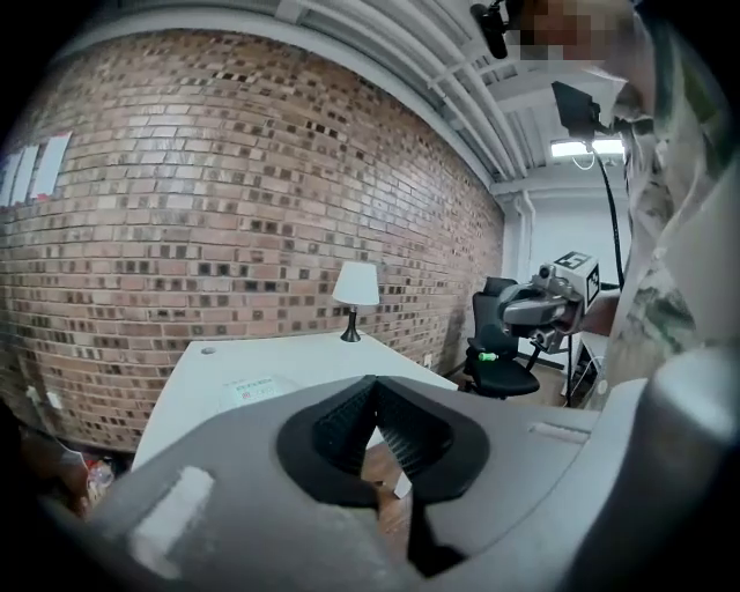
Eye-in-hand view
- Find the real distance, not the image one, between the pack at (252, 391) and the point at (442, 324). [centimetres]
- 146.8 cm.
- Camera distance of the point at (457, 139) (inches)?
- 50.9 in.
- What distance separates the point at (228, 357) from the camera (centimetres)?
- 46.8 cm.
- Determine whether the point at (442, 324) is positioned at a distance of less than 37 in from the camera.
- No.
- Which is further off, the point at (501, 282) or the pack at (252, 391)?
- The point at (501, 282).
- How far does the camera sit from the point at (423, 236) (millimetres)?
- 1158 mm.
